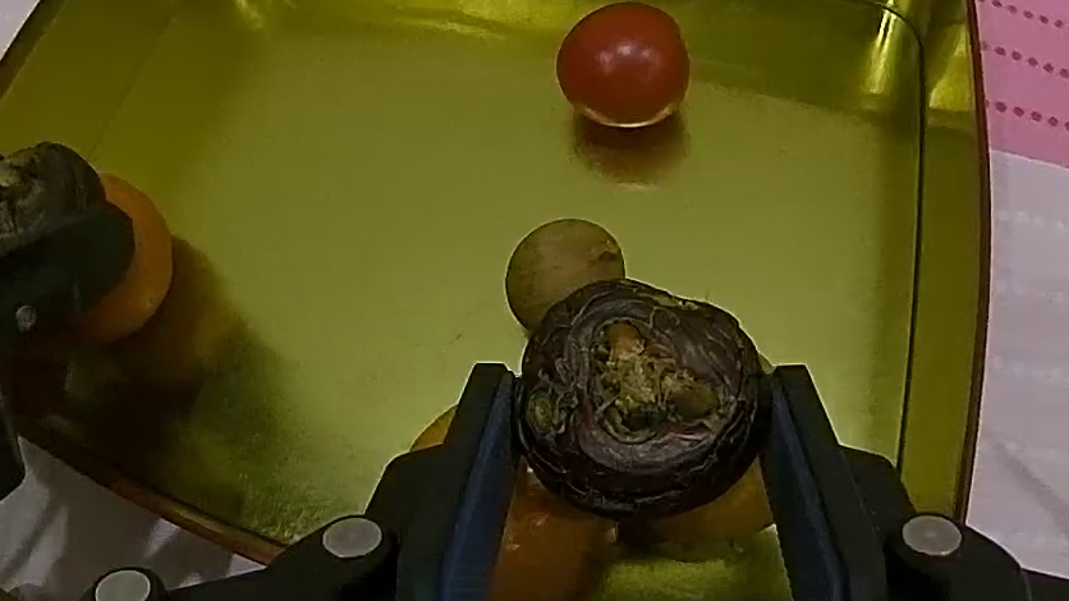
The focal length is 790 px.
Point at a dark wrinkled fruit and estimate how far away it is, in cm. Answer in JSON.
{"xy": [638, 399], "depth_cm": 10.5}
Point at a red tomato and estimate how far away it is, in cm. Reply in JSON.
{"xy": [624, 70], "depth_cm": 17.9}
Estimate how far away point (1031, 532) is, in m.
0.144
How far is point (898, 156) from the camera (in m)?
0.193
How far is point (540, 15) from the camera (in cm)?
21.9
